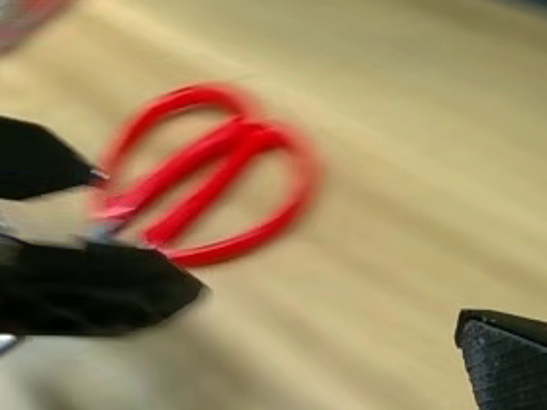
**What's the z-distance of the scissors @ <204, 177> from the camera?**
32.3 centimetres.

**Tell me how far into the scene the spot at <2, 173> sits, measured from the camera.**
25.0 centimetres.

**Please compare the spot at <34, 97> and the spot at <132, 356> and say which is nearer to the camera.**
The spot at <132, 356>.

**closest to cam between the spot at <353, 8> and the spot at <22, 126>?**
The spot at <22, 126>.

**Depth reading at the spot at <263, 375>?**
26.8 centimetres.

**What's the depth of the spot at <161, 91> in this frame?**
35.6 centimetres.

